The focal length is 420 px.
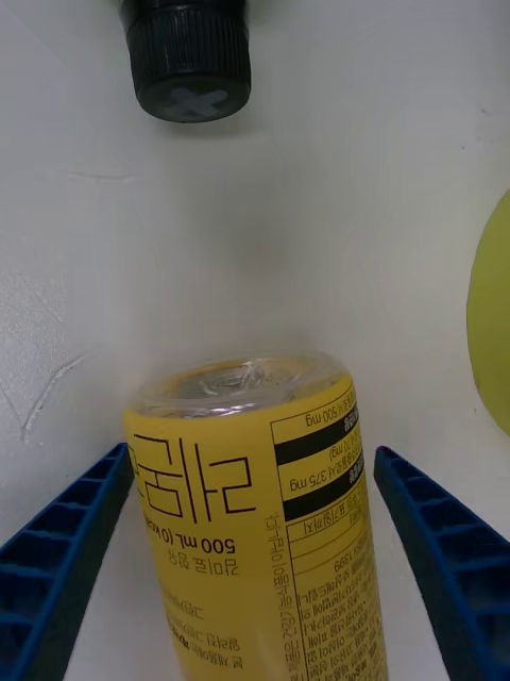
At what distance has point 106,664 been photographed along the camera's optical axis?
14.4 centimetres

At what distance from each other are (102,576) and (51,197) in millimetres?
125

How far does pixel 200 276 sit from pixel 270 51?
0.084m

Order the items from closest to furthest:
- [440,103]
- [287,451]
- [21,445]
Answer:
[287,451] < [21,445] < [440,103]

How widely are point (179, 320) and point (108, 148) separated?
0.192ft

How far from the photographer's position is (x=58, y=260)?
0.418 feet

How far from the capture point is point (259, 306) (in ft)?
0.503

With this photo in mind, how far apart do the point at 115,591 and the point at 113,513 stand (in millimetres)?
45

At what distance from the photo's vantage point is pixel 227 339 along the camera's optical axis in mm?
150

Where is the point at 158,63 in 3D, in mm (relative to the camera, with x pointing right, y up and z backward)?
(-22, 66, -97)

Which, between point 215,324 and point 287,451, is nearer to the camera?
point 287,451

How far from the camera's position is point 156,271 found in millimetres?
139

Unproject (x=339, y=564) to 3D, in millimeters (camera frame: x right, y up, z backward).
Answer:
(20, -53, -99)

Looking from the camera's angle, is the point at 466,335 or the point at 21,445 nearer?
the point at 21,445

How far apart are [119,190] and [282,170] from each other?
5.9cm

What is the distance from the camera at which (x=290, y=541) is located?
0.303 ft

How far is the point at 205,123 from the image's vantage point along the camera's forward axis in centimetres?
14.0

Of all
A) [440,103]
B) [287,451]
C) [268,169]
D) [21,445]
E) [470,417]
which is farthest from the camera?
[470,417]

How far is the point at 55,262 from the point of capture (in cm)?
12.7

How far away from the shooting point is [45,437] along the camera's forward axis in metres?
0.130

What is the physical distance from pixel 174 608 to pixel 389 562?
0.121 metres

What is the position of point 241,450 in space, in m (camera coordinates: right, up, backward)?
(-0.002, -0.023, -0.088)

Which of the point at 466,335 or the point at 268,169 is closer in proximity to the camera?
the point at 268,169
